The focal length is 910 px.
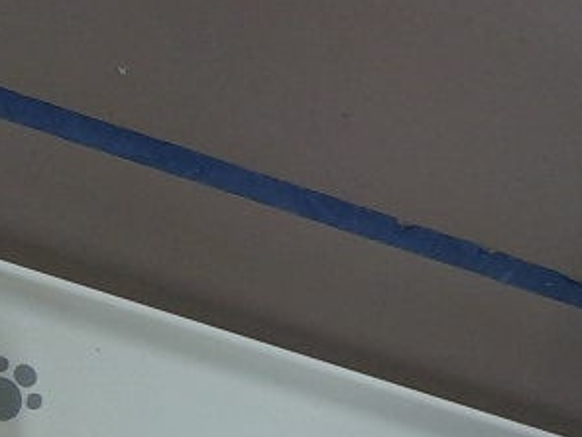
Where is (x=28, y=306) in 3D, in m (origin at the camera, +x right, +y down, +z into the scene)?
(-0.085, 0.028, 0.299)

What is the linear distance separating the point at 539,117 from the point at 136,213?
147mm

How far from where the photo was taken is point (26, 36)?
30.8 centimetres

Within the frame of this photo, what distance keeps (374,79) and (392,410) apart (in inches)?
4.47

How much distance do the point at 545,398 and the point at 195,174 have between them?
5.64 inches

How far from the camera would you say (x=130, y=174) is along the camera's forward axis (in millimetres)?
308

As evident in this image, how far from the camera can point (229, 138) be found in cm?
31.3

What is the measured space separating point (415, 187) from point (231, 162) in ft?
0.214

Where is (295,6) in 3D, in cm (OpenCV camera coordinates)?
(0.2, -7.5, 32.0)

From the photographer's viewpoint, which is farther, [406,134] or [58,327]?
[406,134]

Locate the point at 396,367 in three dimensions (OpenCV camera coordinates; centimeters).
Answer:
(3.6, 5.0, 31.3)

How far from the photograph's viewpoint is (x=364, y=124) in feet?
1.047

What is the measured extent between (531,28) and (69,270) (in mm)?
184

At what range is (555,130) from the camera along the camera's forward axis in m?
0.327

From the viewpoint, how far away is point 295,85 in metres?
0.317

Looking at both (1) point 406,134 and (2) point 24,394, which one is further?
(1) point 406,134

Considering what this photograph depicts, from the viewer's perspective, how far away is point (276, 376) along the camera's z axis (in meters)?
0.304

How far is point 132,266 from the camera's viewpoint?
0.306 metres

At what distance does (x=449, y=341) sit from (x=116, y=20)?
0.520 ft

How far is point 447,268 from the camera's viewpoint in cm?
31.8
